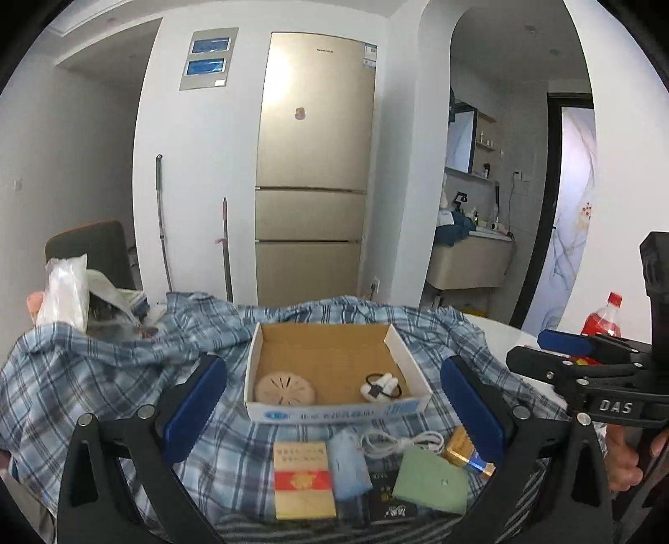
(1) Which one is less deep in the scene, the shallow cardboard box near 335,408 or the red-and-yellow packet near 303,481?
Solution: The red-and-yellow packet
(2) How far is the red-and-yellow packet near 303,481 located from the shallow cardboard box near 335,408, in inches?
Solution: 4.0 inches
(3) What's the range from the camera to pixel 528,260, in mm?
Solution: 1672 millimetres
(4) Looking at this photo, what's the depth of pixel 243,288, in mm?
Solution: 1760 millimetres
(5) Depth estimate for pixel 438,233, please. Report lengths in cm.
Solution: 149.4 centimetres
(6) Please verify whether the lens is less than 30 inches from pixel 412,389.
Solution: Yep
